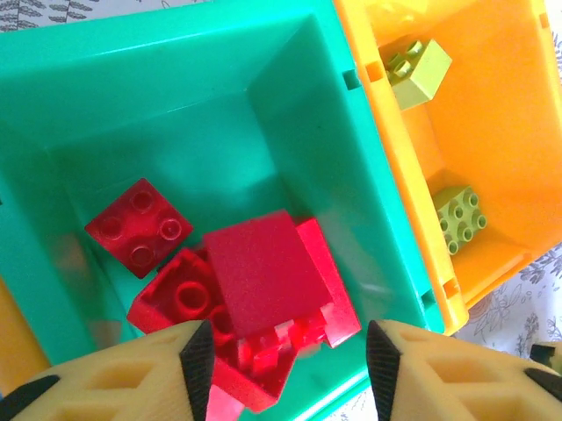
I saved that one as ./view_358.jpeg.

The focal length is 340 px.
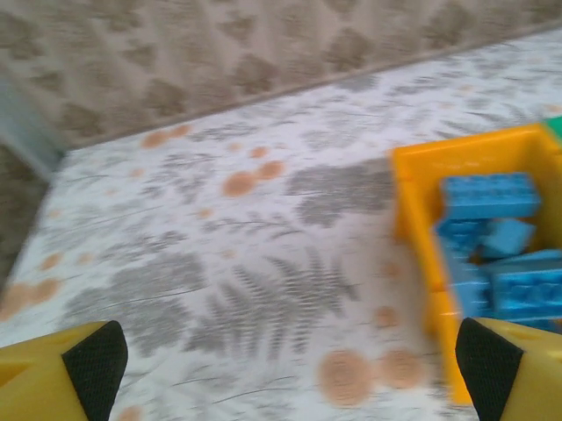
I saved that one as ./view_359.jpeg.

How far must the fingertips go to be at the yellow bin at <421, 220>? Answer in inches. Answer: Roughly 6.7 inches.
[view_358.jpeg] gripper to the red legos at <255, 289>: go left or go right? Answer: Left.
